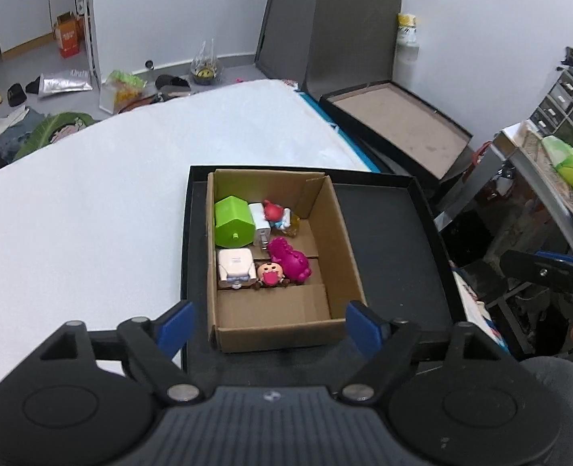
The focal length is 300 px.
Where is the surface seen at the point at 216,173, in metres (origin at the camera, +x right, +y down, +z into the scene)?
(-0.088, -0.075, 0.364)

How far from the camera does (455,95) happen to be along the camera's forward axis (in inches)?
32.27

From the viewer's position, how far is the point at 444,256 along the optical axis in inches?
18.57

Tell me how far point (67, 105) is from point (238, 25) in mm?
1012

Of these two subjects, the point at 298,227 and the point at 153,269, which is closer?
the point at 153,269

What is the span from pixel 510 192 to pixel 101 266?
0.94m

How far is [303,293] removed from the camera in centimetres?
38.8

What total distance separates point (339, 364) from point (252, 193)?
256mm

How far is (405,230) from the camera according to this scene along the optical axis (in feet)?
1.69

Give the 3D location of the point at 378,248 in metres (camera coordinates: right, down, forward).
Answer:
(0.152, 0.025, 0.480)

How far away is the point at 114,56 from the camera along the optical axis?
1.11 metres

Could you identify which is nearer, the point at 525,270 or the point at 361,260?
the point at 525,270

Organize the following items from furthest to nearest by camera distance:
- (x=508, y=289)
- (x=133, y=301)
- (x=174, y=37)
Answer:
(x=174, y=37)
(x=508, y=289)
(x=133, y=301)

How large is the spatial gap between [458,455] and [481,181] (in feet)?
2.13

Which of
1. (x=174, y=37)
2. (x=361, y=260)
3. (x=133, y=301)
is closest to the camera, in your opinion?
(x=133, y=301)

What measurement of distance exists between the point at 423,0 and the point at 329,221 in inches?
37.40

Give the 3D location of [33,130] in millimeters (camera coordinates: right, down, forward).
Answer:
(-1200, -496, 984)

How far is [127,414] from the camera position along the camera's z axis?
0.05 metres

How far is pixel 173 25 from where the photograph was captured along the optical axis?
1.16m

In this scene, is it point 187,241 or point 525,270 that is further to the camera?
point 187,241

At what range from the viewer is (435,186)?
1.985 ft

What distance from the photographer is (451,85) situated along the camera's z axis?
0.81m

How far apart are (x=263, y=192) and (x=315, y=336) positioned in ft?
0.66
